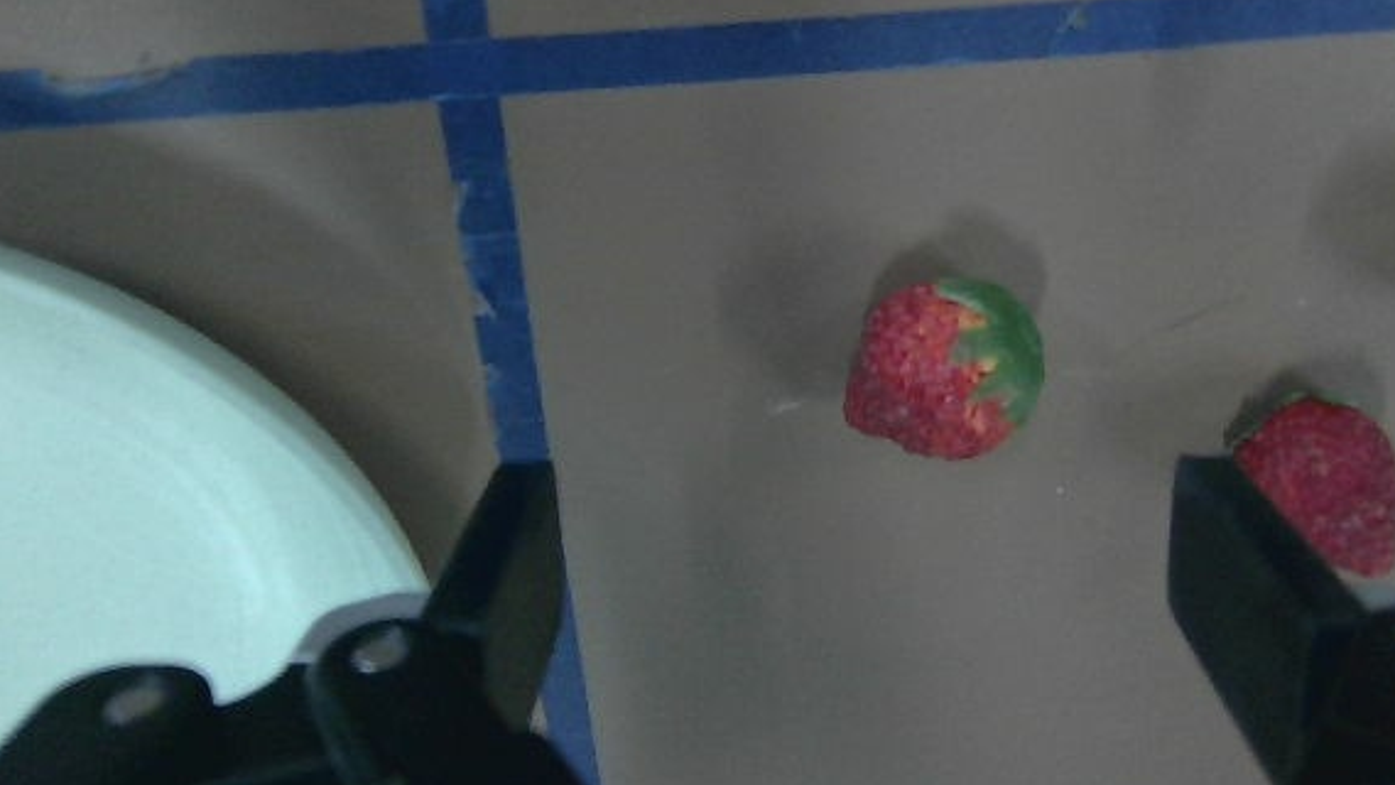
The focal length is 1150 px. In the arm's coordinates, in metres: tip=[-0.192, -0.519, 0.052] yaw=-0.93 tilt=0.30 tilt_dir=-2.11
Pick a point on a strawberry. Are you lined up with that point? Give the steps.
Strawberry: pixel (950, 361)
Where the gripper would land: (813, 297)
Gap right in the image ≈ 0.020 m
Gap up in the image ≈ 0.000 m
Image right, in the arm's axes = (cos(yaw), sin(yaw)) = (cos(-0.93), sin(-0.93)) = (0.598, -0.802)
Image up, in the arm's axes = (-sin(yaw), cos(yaw)) = (0.802, 0.598)
Move = gap right · image right + gap up · image up = 0.020 · (0.598, -0.802) + 0.000 · (0.802, 0.598) = (0.012, -0.016) m
Target = tip + move = (-0.192, -0.519) + (0.012, -0.016) = (-0.180, -0.535) m
Length of the move = √(0.012² + (-0.016)²) = 0.02000 m
Lined up (within 0.02 m)? 0.02000 ≥ 0.02, so no
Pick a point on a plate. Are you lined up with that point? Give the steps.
Plate: pixel (170, 518)
Where the gripper would land: (813, 297)
Gap right in the image ≈ -0.118 m
Gap up in the image ≈ -0.031 m
Image right, in the arm's axes = (cos(yaw), sin(yaw)) = (cos(-0.93), sin(-0.93)) = (0.598, -0.802)
Image up, in the arm's axes = (-sin(yaw), cos(yaw)) = (0.802, 0.598)
Move = gap right · image right + gap up · image up = -0.118 · (0.598, -0.802) + (-0.031) · (0.802, 0.598) = (-0.095, 0.076) m
Target = tip + move = (-0.192, -0.519) + (-0.095, 0.076) = (-0.287, -0.443) m
Length of the move = √((-0.095)² + 0.076²) = 0.122 m
Lined up (within 0.02 m)? 0.122 ≥ 0.02, so no
